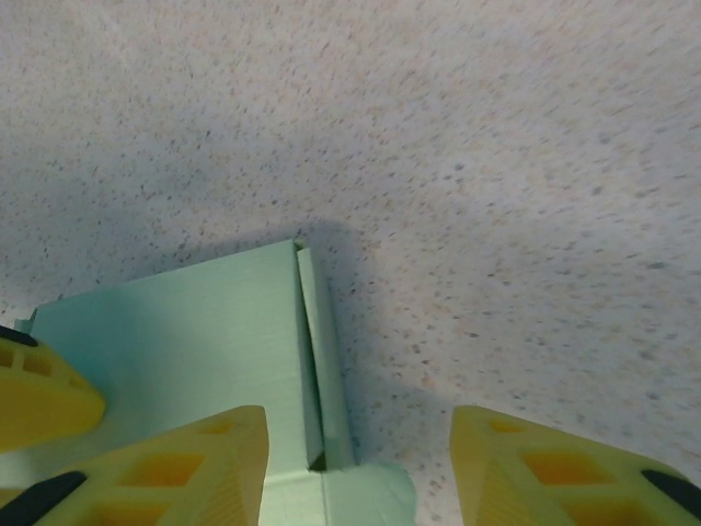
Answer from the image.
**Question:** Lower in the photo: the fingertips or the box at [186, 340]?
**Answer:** The fingertips.

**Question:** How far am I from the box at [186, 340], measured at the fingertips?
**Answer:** 0.118 m.

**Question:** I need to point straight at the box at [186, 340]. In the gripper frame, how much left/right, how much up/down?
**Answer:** Left: 0.074 m, then down: 0.038 m.

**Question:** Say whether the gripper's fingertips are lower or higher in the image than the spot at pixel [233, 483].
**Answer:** Higher.

